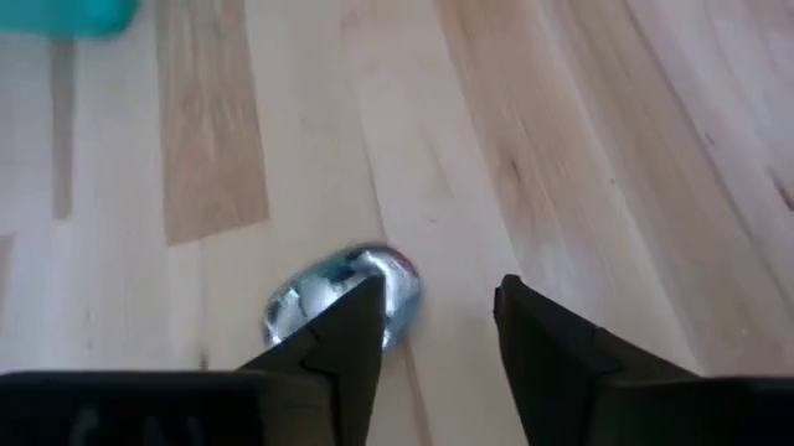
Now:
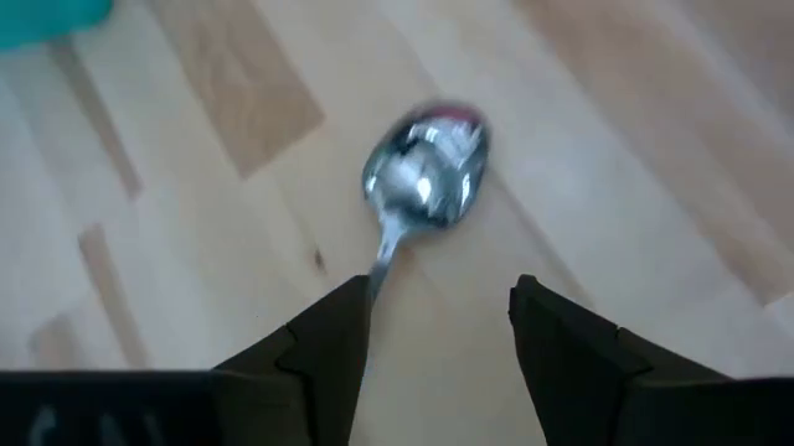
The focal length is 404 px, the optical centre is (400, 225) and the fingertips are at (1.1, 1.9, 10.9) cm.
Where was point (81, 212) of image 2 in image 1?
[4, 214]
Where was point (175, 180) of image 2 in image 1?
[105, 219]
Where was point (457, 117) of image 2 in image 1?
[400, 260]
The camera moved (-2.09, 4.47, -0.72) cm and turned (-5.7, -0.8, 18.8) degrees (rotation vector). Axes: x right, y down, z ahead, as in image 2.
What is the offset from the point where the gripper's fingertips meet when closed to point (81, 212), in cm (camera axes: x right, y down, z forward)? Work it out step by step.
Same point in image 1: (4, 214)
Lens distortion: small
Corrected for the turn = (4, 214) rotated by (5.7, 0.8, -18.8) degrees = (29, 300)
Shift in y = 300 - 212 = 88 px
Pixels from centre = 300 - 225 = 75 px
Depth = (focal length × move down - pixels from centre × move ahead) / shift = (404 × 4.47 - 75 × (-0.72)) / 88 = (1805.88 - (-54)) / 88 = 1859.88 / 88 = 21.1 cm
Right of the camera ≈ -17.0 cm
Down from the camera ≈ -0.7 cm
Offset = (right, down, depth) - fingertips = (-17.0, -0.7, 21.1) - (1.1, 1.9, 10.9) = (-18.1, -2.6, 10.2) cm
Is that point where the fingertips would close? no
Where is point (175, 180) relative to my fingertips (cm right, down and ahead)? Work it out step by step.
Same point in image 1: (105, 219)
Lens distortion: small
Corrected for the turn = (105, 219) rotated by (5.7, 0.8, -18.8) degrees = (122, 273)
Shift in y = 273 - 180 = 93 px
Pixels from centre = 273 - 225 = 48 px
Depth = (focal length × move down - pixels from centre × move ahead) / shift = (404 × 4.47 - 48 × (-0.72)) / 93 = (1805.88 - (-34.56)) / 93 = 1840.44 / 93 = 19.8 cm
Right of the camera ≈ -11.2 cm
Down from the camera ≈ -2.3 cm
Offset = (right, down, depth) - fingertips = (-11.2, -2.3, 19.8) - (1.1, 1.9, 10.9) = (-12.3, -4.2, 8.9) cm
Is that point where the fingertips would close? no
